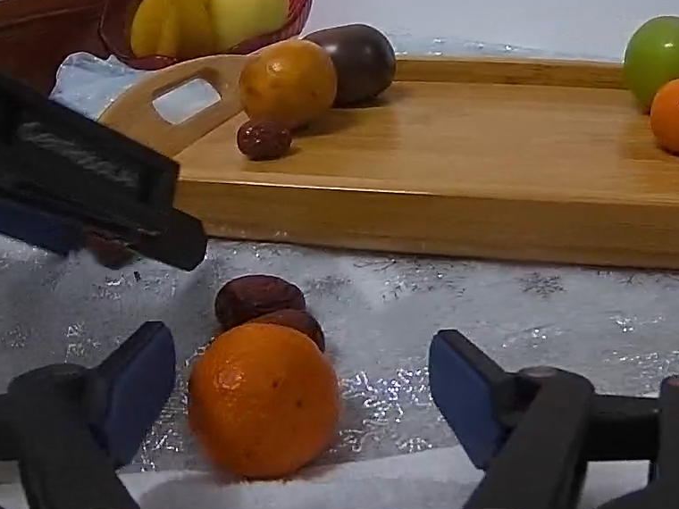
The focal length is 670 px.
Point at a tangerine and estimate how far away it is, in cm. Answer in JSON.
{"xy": [264, 398], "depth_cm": 12.4}
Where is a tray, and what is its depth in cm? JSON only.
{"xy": [537, 161], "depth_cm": 29.9}
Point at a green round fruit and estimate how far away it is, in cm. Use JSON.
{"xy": [666, 48], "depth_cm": 33.3}
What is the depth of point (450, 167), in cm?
29.8
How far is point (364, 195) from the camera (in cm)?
23.5
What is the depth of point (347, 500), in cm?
13.3
